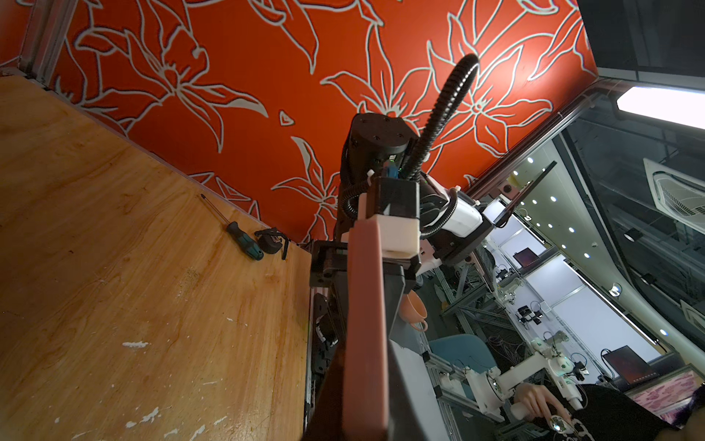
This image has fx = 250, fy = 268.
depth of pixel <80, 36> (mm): 518
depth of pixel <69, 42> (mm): 520
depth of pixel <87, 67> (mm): 545
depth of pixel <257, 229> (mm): 679
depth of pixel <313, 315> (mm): 629
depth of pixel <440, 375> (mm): 887
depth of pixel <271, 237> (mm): 652
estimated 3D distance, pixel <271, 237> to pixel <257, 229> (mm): 60
